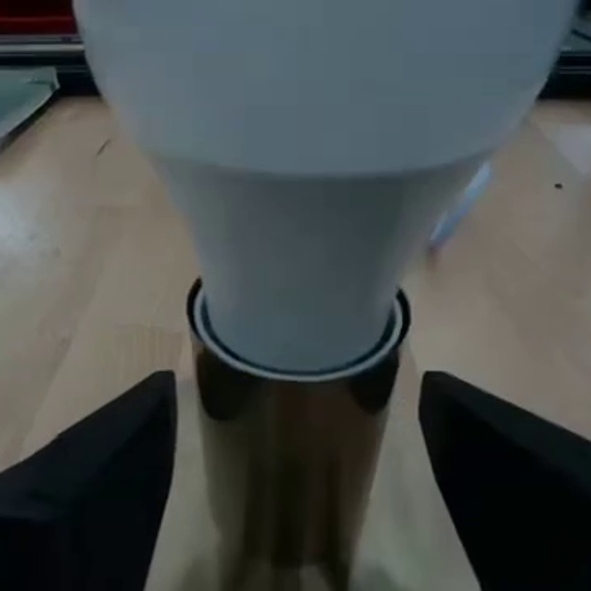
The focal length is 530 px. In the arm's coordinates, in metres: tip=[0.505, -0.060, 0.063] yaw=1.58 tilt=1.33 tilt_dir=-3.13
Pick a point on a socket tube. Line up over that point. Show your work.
Socket tube: at (294, 434)
Where the gripper would land: (284, 551)
Offset right in the image ~ -0.002 m
Offset up in the image ~ -0.014 m, ignoring height (the point only appears above the landing spot because of the viewpoint)
Image right, in the arm's axes = (cos(yaw), sin(yaw)) = (cos(1.58), sin(1.58)) = (-0.009, 1.000)
Image up, in the arm's axes = (-sin(yaw), cos(yaw)) = (-1.000, -0.009)
Move = offset right * image right + offset up * image up = -0.002 * (-0.009, 1.000) + (-0.014) * (-1.000, -0.009) = (0.014, -0.002) m
Goal = tip + move = (0.505, -0.060) + (0.014, -0.002) = (0.519, -0.062) m
Distance to move = sqrt(0.014**2 + (-0.002)**2) = 0.014 m
Lined up before moving (within 0.02 m)? 0.014 < 0.02, so yes
